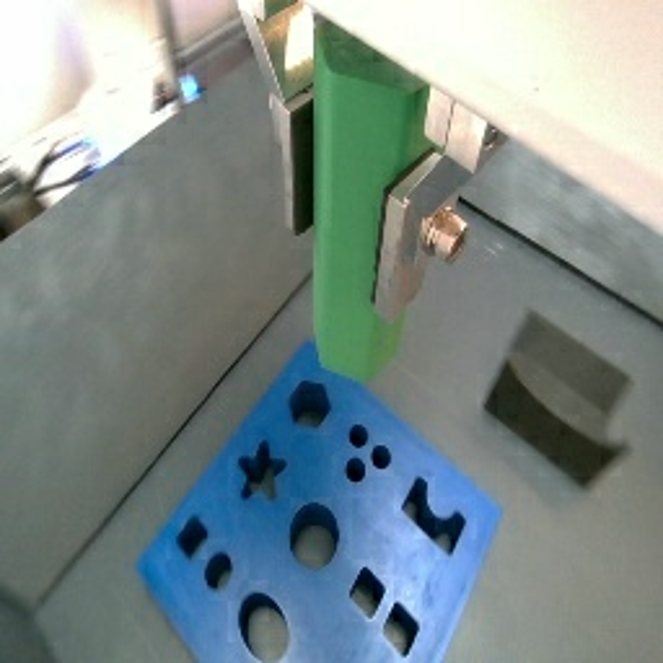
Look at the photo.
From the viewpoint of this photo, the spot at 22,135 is 26.8 inches away.
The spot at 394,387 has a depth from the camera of 18.7 inches.
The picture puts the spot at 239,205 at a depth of 19.0 inches.
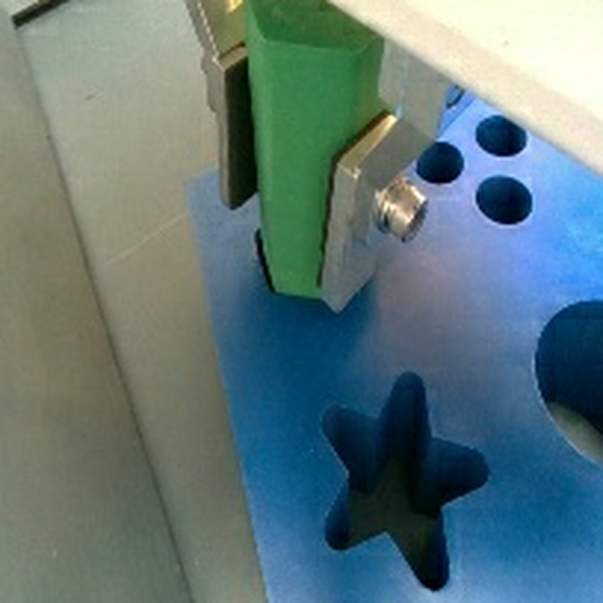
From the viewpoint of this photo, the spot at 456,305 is 6.5 inches away.
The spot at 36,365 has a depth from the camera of 6.8 inches.
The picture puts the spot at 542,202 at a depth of 7.3 inches.
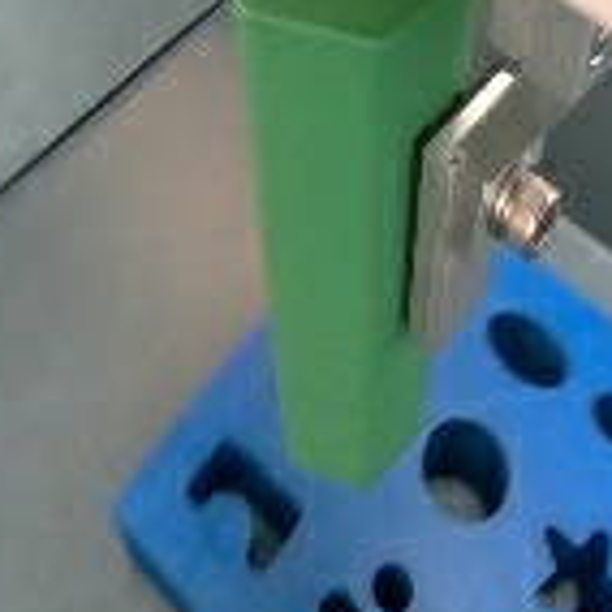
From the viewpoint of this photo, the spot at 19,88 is 18.7 inches away.
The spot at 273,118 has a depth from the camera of 4.2 inches.
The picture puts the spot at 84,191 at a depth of 18.5 inches.
